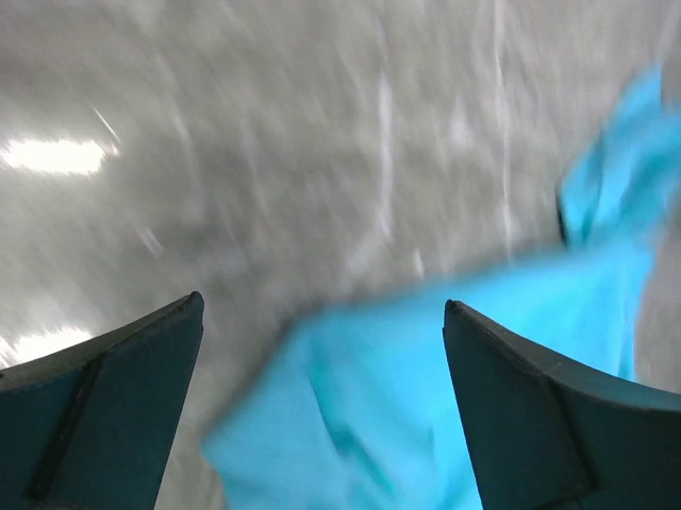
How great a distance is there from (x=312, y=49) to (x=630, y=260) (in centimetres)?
34.2

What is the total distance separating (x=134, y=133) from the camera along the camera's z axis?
210mm

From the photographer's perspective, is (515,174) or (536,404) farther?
(515,174)

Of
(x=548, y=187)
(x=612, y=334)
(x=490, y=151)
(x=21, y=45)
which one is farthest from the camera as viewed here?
(x=612, y=334)

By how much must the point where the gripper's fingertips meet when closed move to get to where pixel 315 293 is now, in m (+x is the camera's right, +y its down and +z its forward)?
(-0.009, 0.006, 0.122)

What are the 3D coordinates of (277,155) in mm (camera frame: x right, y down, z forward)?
(-36, -60, 243)

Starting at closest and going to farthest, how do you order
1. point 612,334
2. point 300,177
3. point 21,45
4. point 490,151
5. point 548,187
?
point 21,45
point 300,177
point 490,151
point 548,187
point 612,334

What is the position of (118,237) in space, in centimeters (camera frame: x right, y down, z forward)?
(-11.5, -1.1, 21.6)

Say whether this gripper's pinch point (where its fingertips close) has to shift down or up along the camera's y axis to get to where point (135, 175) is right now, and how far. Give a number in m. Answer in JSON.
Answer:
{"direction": "up", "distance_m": 0.060}

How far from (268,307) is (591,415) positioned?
0.213 m

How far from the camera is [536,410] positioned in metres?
0.079

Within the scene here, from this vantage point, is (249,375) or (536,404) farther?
(249,375)

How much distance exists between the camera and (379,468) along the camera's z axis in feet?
0.973

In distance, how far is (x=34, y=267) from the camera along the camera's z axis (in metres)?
0.202

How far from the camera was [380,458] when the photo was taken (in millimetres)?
297

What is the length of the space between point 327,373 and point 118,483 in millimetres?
189

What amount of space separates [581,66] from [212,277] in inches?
13.09

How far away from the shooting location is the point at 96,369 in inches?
3.34

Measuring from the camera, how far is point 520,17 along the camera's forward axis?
30.1cm

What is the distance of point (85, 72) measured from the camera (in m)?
0.197

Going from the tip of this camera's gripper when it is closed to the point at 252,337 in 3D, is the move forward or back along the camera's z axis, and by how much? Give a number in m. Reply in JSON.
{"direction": "forward", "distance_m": 0.109}

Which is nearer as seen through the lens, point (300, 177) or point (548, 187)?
point (300, 177)

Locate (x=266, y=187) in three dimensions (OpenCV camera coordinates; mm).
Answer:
(-42, -41, 244)

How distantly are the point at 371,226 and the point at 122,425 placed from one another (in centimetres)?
20.7

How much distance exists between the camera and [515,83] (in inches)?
12.20

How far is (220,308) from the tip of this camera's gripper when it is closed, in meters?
0.117

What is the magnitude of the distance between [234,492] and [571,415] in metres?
0.257
